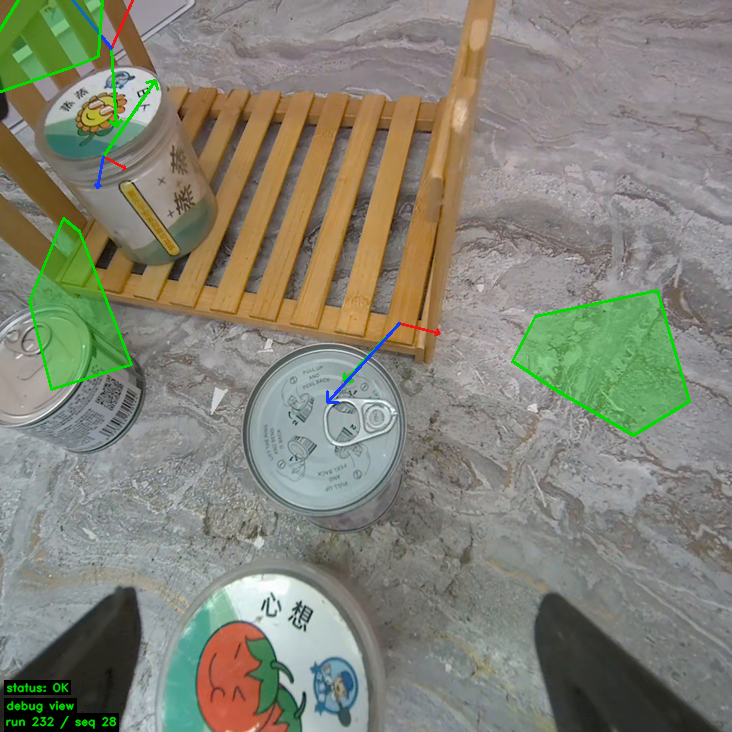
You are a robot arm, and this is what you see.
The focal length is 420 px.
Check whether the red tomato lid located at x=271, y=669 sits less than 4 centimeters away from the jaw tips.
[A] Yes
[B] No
[B]
